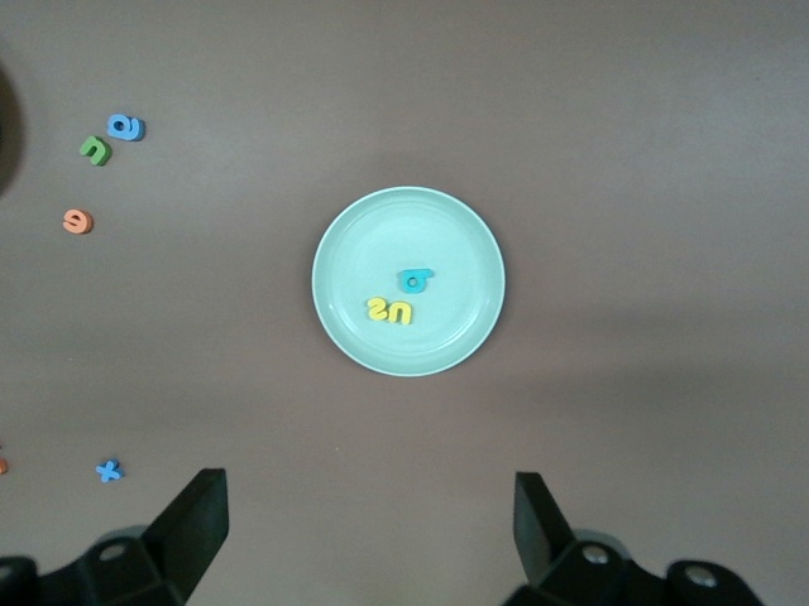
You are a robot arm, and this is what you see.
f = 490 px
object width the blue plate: 19.8 cm.
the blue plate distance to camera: 51.3 cm.
